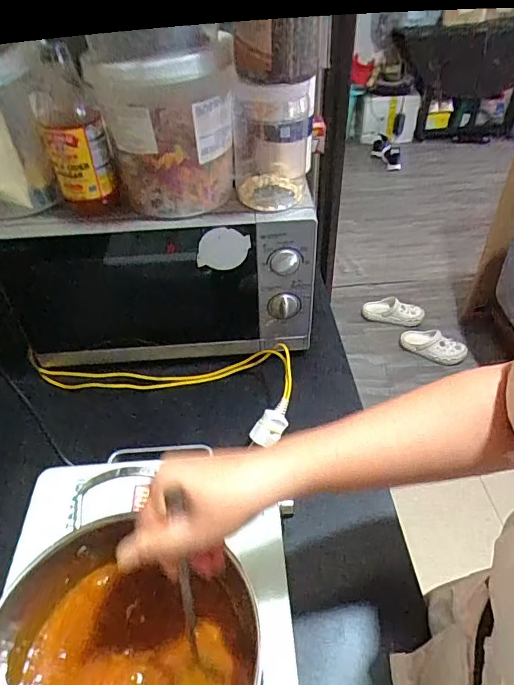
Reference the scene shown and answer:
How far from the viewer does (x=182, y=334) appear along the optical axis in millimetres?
741

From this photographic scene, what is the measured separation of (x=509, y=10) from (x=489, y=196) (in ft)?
2.71

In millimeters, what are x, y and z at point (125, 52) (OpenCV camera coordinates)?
(-140, -309, 502)

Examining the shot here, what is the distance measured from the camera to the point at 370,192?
2.69 m

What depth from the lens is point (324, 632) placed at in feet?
1.59

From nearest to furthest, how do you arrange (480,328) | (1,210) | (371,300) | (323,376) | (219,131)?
(219,131) < (1,210) < (323,376) < (480,328) < (371,300)

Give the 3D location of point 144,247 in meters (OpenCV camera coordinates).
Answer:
(-0.150, -0.126, 0.629)

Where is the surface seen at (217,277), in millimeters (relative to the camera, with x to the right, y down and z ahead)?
(-56, -90, 662)

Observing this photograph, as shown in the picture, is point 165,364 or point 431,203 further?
point 431,203

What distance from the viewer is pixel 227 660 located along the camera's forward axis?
1.285ft

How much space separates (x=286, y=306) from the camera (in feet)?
2.27

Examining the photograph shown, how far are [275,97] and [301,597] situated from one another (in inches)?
21.71

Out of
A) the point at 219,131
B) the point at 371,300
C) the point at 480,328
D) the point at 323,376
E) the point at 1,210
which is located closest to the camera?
the point at 219,131

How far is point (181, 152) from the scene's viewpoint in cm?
55.8

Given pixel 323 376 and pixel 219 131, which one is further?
pixel 323 376

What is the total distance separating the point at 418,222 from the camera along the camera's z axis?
8.059 ft

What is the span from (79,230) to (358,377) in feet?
4.35

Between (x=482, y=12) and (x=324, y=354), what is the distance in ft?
6.24

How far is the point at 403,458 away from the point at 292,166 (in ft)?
1.44

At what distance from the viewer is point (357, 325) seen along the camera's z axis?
1984mm

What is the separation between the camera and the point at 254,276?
65.8cm

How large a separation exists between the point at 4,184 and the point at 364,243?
2.07 meters
